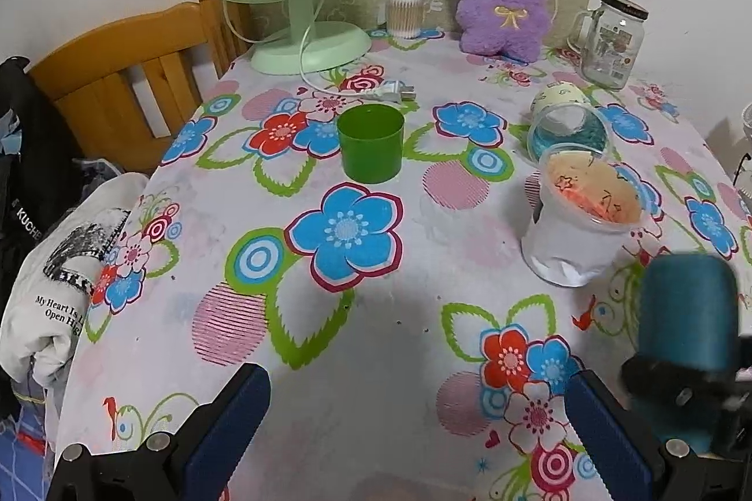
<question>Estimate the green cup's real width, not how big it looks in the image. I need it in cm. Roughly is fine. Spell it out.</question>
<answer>five centimetres</answer>
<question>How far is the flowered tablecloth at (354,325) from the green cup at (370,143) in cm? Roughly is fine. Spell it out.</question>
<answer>thirteen centimetres</answer>
